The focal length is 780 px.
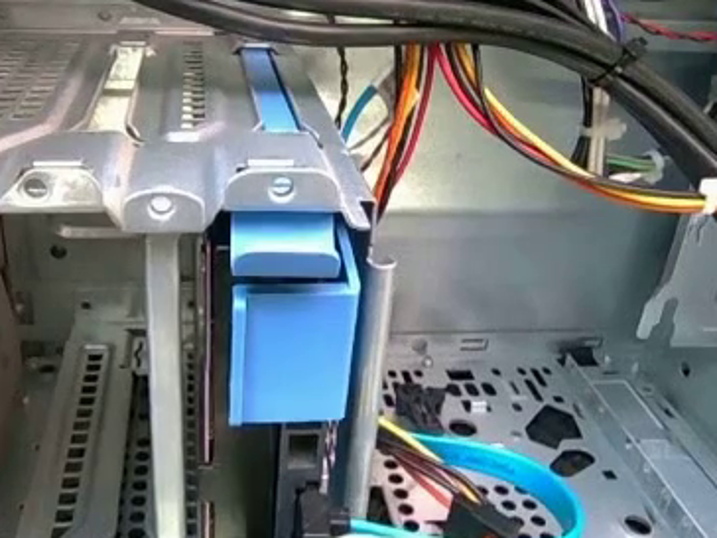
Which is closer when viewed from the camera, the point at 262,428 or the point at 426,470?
the point at 262,428

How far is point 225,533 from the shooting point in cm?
15.4

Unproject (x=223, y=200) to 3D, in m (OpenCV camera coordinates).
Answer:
(-0.021, -0.010, 0.117)

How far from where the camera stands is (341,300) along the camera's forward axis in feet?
0.424

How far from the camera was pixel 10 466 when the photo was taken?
22.5cm

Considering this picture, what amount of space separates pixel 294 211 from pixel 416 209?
0.184 meters

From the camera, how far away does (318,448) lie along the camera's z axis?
0.147m

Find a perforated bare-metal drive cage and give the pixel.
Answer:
(56, 123)

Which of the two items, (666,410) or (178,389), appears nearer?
(178,389)

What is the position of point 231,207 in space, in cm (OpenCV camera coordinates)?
(-1.9, -0.9, 11.7)

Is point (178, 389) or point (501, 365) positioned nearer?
point (178, 389)

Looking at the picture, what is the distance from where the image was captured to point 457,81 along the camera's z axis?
199 mm

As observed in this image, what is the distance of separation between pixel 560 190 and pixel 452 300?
0.060m

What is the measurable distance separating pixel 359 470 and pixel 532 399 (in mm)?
174

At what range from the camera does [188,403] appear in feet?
0.465

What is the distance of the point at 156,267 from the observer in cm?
12.3

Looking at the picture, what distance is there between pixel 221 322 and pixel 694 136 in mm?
137

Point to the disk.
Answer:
[292,318]

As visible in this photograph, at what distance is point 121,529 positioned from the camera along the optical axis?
8.12 inches
